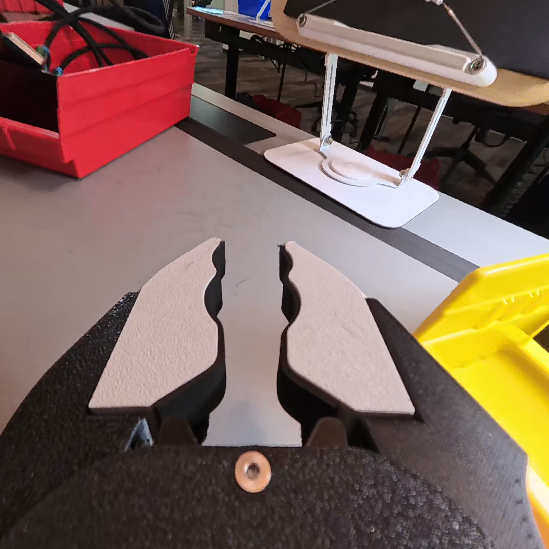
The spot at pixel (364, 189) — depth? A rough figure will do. About 16 inches
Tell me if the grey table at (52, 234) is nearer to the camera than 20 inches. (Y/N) Y
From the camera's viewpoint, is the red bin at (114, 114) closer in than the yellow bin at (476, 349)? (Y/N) N
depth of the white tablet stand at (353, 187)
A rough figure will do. About 16 inches
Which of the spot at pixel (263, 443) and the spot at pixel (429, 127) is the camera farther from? The spot at pixel (429, 127)
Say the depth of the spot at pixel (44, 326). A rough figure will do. About 8 inches
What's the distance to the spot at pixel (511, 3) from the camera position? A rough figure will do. About 10 inches
